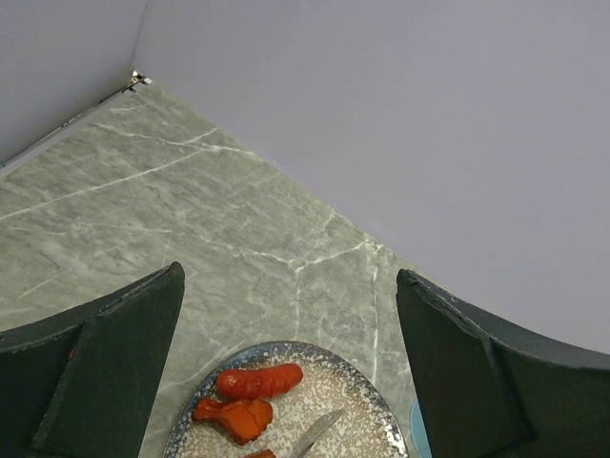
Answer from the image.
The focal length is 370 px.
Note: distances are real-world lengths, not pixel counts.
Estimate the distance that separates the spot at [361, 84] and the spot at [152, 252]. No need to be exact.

Straight line: 34 cm.

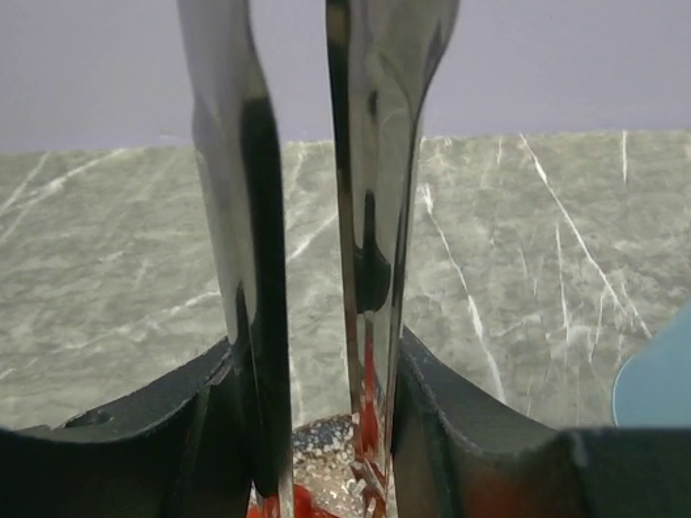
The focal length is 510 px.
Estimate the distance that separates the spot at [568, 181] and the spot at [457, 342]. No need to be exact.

Straight line: 18 cm.

